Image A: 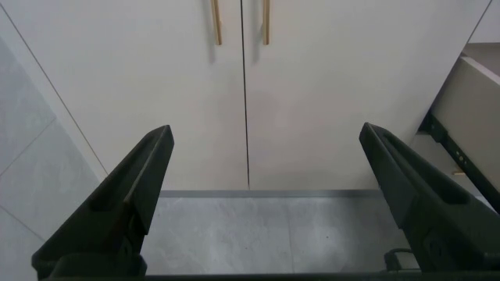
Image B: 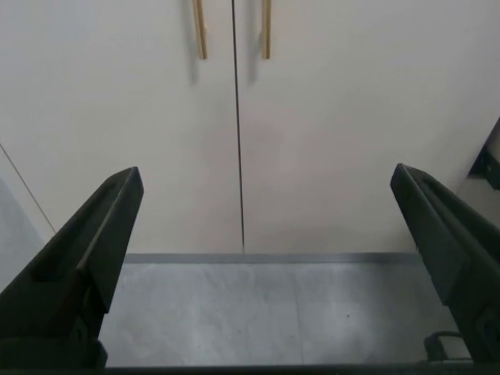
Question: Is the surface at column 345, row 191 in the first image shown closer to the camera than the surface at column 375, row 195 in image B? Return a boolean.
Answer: false

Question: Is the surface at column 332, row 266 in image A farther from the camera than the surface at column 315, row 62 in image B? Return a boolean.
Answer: true

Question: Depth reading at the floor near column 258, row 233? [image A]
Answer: 808 millimetres

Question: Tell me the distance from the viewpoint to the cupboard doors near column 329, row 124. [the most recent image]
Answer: 556 millimetres

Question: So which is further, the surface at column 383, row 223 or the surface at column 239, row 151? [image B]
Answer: the surface at column 383, row 223

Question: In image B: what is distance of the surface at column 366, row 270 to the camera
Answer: 888 millimetres

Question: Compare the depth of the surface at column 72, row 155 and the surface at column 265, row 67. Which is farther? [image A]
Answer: the surface at column 72, row 155

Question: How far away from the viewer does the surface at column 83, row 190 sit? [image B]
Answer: 643 millimetres

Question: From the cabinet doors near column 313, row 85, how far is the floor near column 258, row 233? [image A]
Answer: 500 millimetres

